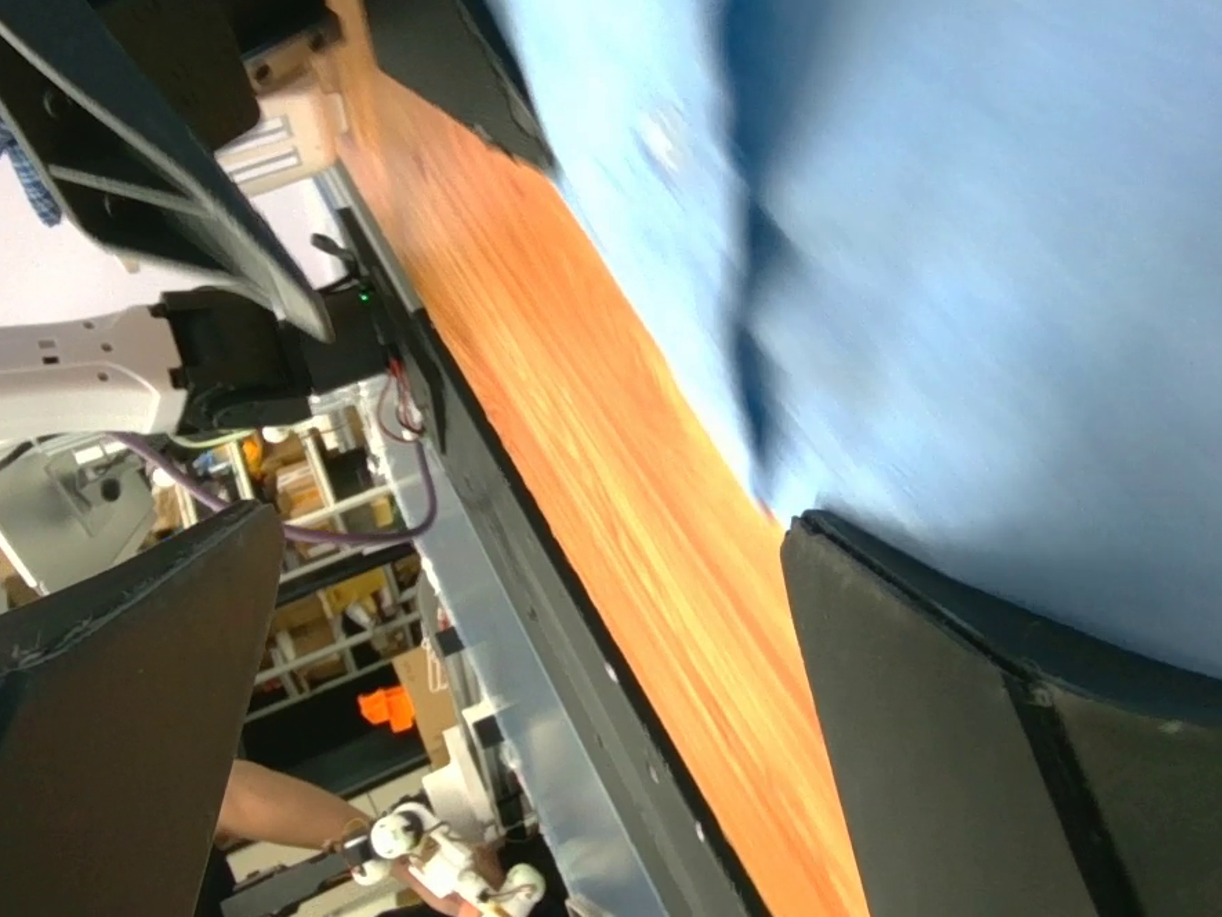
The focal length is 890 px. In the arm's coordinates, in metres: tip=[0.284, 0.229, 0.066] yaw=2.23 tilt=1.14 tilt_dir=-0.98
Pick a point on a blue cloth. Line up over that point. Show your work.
Blue cloth: at (994, 169)
Where the gripper would land: (780, 424)
Error right in the image: about 0.024 m
Error up in the image: about 0.067 m
Image right, in the arm's axes = (cos(yaw), sin(yaw)) = (cos(2.23), sin(2.23)) = (-0.612, 0.790)
Image up, in the arm's axes = (-sin(yaw), cos(yaw)) = (-0.790, -0.612)
Move = error right * image right + error up * image up = 0.024 * (-0.612, 0.790) + 0.067 * (-0.790, -0.612) = (-0.068, -0.022) m
New position = tip + move = (0.284, 0.229) + (-0.068, -0.022) = (0.216, 0.207) m
Length of the move = sqrt((-0.068)^2 + (-0.022)^2) = 0.071 m
Lined up before the move (within 0.02 m)? 0.071 >= 0.02, so no
